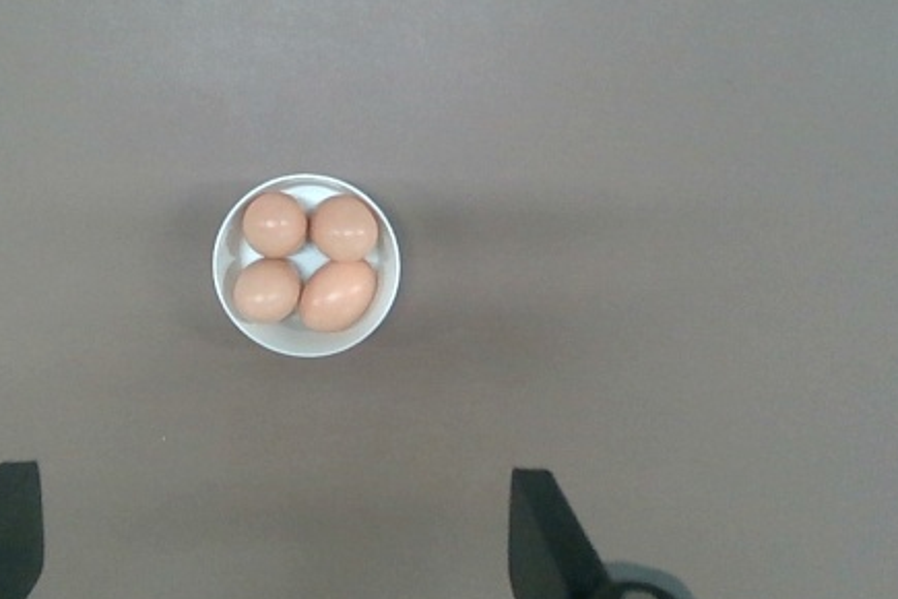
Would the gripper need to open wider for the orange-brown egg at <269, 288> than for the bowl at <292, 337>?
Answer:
No.
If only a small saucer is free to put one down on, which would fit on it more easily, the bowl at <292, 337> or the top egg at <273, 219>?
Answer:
The top egg.
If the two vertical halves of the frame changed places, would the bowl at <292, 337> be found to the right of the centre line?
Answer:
Yes.
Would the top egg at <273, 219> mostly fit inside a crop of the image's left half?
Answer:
Yes.
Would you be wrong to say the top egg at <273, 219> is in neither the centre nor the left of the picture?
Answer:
Yes.
